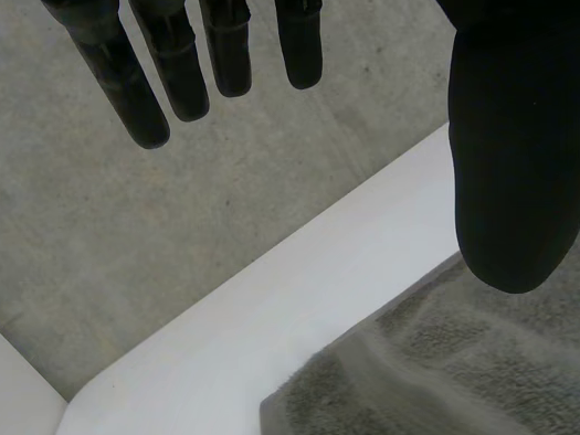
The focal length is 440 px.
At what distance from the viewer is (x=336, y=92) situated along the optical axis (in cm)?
69.3

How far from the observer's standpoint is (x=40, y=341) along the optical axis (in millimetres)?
628

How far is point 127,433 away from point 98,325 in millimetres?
244

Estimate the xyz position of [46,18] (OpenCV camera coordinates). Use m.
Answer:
(-0.320, -0.263, 0.576)

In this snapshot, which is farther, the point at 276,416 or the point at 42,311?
the point at 42,311

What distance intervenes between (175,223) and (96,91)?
213 mm

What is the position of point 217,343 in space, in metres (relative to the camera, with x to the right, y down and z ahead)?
(-0.083, 0.144, 0.498)

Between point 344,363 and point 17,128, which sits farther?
point 17,128

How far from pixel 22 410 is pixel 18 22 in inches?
19.29

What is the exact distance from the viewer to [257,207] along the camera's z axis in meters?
0.684

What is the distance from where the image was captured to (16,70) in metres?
0.576

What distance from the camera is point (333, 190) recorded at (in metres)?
0.714

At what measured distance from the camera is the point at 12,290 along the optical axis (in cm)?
61.0

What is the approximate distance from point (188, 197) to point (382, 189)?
0.290 metres

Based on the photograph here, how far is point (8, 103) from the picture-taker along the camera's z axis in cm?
57.9

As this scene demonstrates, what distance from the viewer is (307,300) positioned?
0.460 metres
